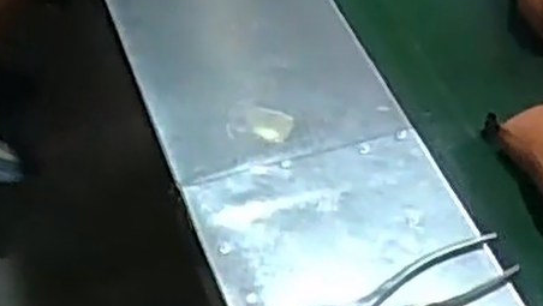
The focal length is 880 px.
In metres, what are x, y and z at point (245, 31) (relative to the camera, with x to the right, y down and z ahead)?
(-0.026, -0.119, 0.875)

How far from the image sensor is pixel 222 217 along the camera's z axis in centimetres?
72.4

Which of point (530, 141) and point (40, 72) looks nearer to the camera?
point (530, 141)

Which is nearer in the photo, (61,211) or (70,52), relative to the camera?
(70,52)

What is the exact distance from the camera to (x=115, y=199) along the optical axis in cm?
141.1

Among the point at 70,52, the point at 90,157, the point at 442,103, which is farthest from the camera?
the point at 90,157

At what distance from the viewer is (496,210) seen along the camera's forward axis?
2.498 ft

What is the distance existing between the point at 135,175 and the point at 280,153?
66.0 cm

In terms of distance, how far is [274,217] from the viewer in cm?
72.9

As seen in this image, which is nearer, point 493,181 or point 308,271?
point 308,271

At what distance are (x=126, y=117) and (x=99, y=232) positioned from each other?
21.3 centimetres

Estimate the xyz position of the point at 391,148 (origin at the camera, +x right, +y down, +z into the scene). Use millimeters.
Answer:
(105, -4, 785)

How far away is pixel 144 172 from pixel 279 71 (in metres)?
0.61

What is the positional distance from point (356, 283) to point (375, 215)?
74mm

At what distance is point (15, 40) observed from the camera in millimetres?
1188

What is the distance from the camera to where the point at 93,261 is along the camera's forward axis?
1420mm

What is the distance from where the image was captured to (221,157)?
30.44 inches

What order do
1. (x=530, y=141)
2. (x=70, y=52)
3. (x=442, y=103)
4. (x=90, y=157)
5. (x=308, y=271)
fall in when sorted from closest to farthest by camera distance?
(x=308, y=271)
(x=530, y=141)
(x=442, y=103)
(x=70, y=52)
(x=90, y=157)

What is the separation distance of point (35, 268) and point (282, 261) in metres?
0.81

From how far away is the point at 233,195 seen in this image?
74.4 cm

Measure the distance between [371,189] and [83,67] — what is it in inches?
24.29

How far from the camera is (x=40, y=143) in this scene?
4.397 ft

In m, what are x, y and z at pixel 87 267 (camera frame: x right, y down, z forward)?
(-0.299, 0.185, 1.418)
